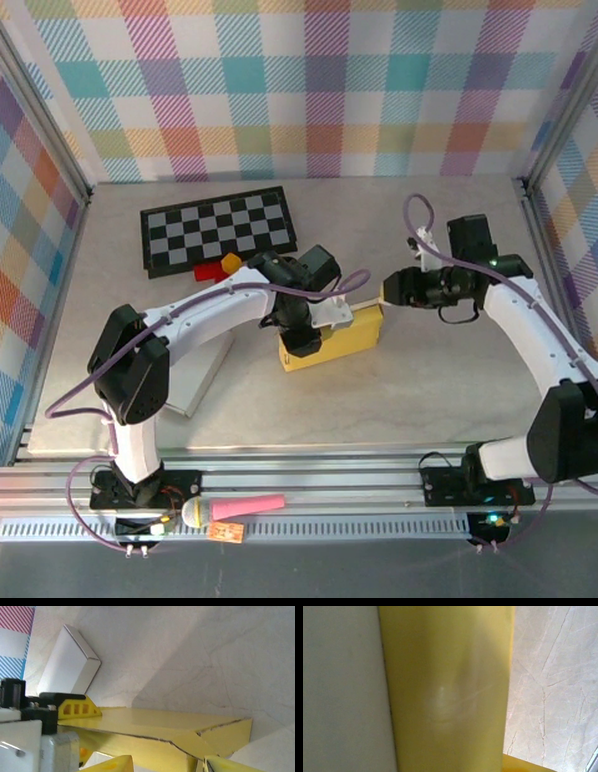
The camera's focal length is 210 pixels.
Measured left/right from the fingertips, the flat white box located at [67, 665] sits 20.7 cm left.
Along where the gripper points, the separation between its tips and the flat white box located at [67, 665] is 33.7 cm.
